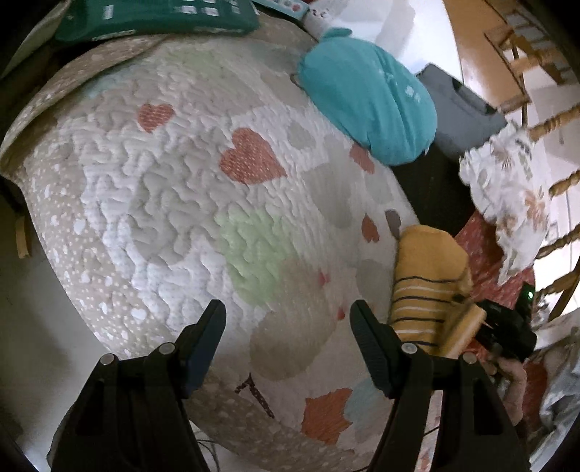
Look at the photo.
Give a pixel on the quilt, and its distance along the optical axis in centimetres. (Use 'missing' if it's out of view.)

(181,189), 18.7 cm

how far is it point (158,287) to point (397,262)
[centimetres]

43.3 cm

